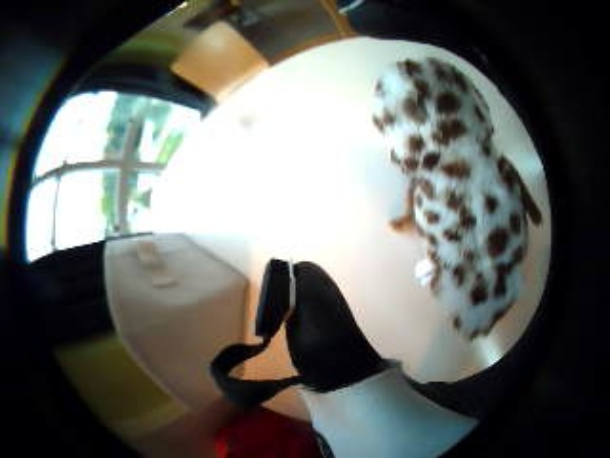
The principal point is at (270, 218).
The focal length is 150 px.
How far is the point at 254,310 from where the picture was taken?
18.8 cm

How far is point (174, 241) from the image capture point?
21.8cm

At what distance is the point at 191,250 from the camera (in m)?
0.211

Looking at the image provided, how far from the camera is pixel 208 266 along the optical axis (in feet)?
0.616

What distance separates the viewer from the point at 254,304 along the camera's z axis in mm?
187
